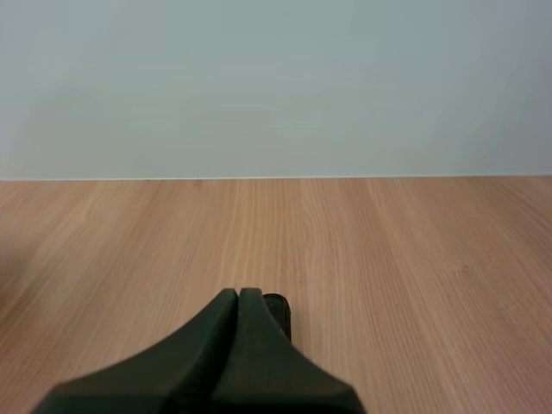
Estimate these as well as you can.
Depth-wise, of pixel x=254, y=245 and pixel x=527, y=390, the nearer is pixel x=527, y=390.
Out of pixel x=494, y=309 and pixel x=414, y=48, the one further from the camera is pixel x=414, y=48.
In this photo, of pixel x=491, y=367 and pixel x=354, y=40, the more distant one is pixel x=354, y=40.
